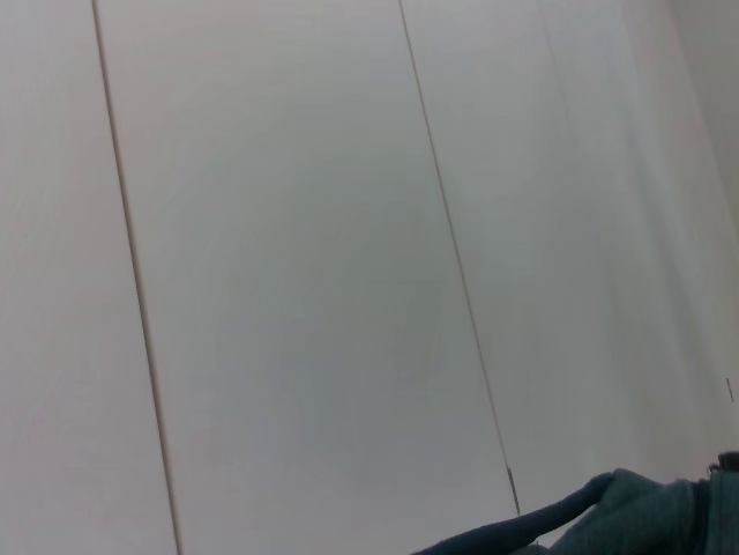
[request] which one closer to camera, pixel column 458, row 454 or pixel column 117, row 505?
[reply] In the comparison between pixel column 458, row 454 and pixel column 117, row 505, the closer to the camera is pixel column 117, row 505.
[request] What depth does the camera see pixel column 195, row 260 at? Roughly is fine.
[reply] The photo places pixel column 195, row 260 at a depth of 19in.
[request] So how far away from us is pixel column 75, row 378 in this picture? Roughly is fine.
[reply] The z-distance from the camera to pixel column 75, row 378 is 16in.
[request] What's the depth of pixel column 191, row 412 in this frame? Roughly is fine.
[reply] From the viewpoint of this photo, pixel column 191, row 412 is 18in away.
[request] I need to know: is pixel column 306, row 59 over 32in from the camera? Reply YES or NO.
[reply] NO
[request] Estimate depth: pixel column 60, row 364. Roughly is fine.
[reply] The camera sees pixel column 60, row 364 at a depth of 16in.
